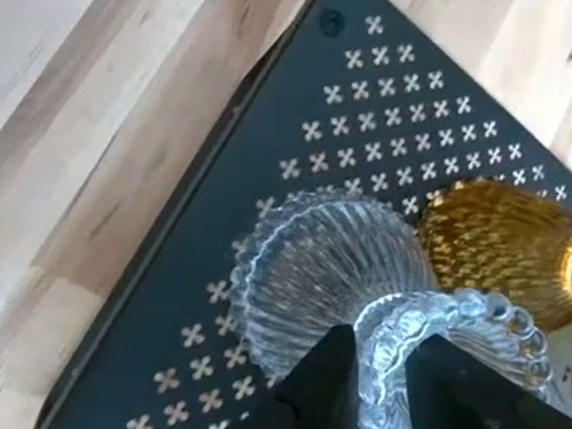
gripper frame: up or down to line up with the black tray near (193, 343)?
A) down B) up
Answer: A
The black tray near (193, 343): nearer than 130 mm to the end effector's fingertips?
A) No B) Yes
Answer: B
